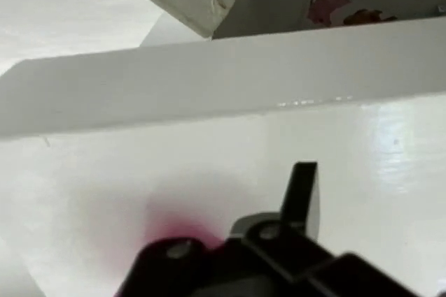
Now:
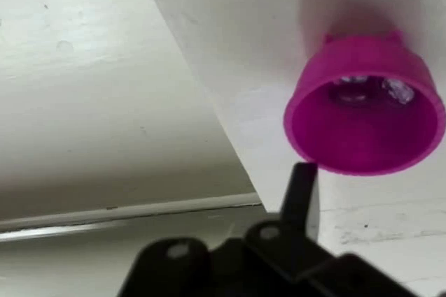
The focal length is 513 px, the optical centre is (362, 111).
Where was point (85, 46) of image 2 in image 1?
out of view
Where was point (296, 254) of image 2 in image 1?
on the gripper
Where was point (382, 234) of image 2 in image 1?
out of view
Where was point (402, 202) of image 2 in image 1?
out of view
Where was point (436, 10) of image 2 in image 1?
hidden
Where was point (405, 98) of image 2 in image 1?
out of view
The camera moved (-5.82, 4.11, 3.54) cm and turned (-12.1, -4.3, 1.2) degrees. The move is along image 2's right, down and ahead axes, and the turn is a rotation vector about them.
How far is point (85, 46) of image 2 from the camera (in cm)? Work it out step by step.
In image 1: out of view, so can't triangulate
Depth ~ 46.5 cm
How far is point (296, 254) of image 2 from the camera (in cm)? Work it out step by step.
In image 1: it moves with the camera, so can't triangulate
Depth ~ 10.7 cm
